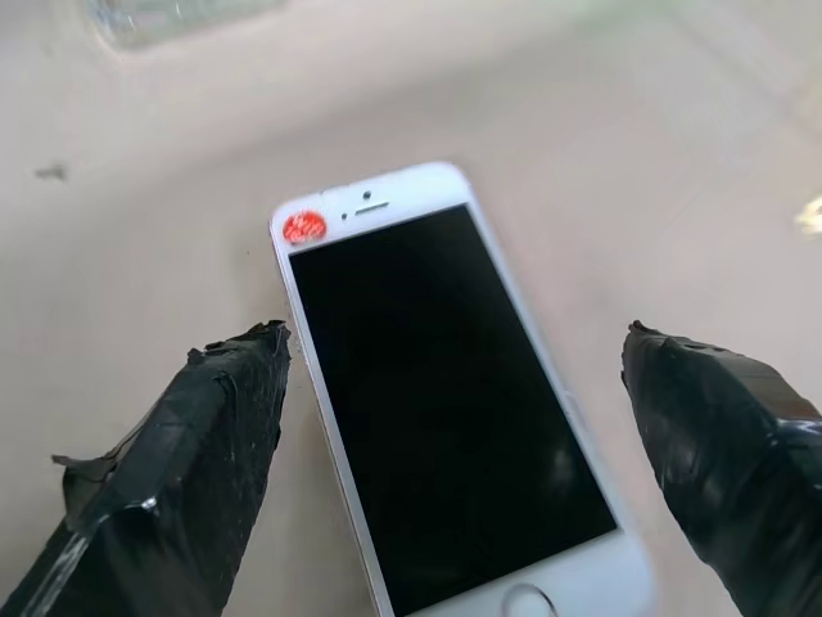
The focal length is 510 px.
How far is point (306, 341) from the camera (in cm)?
13.1
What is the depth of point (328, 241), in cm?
14.4
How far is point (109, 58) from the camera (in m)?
0.18
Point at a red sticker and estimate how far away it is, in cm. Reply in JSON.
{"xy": [306, 225], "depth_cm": 14.5}
